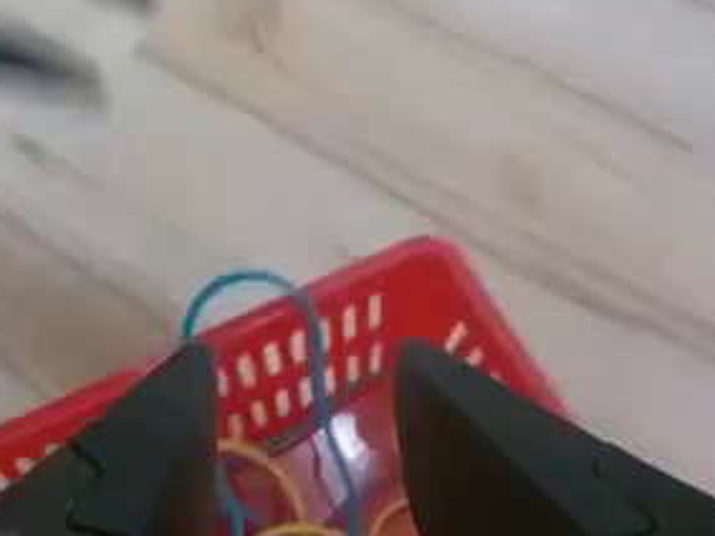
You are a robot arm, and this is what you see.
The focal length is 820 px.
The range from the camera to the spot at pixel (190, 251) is 26 cm.
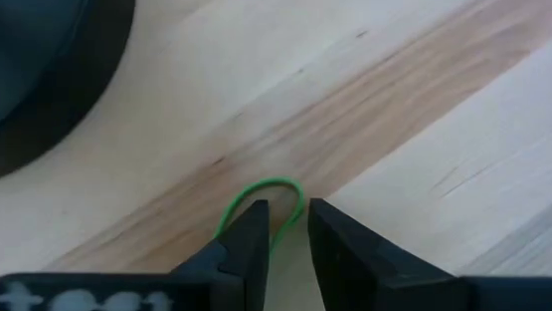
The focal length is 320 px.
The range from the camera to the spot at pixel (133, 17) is 12 cm.
